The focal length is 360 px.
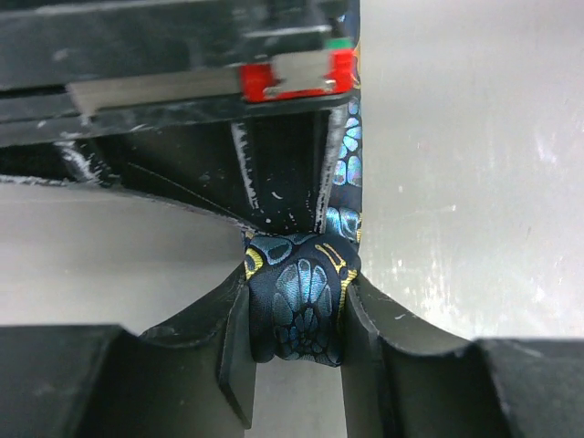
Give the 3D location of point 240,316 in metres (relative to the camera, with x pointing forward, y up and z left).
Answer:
(0.086, -0.023, 0.014)

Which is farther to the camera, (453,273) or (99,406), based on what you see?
(453,273)

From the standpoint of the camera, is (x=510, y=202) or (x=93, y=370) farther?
(x=510, y=202)

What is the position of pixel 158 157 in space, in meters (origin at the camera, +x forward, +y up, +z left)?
(0.092, 0.016, 0.036)

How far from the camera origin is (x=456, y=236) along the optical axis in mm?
156

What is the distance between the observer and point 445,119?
161 millimetres

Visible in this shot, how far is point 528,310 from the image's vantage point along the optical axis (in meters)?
0.153

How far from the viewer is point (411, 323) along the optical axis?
81 mm

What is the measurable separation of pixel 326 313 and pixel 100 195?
120 millimetres

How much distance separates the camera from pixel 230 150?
9.1 centimetres

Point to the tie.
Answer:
(301,319)

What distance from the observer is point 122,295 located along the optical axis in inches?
5.95

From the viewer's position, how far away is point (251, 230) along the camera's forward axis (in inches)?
4.91

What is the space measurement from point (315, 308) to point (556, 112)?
0.147 meters

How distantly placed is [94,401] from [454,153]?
16.3 cm

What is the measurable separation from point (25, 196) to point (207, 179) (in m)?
0.108

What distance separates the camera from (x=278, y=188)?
10.3 cm
